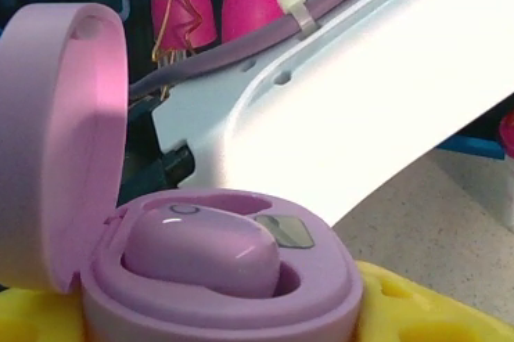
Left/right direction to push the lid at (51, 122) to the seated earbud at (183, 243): right.
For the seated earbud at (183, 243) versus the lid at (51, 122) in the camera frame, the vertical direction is down.
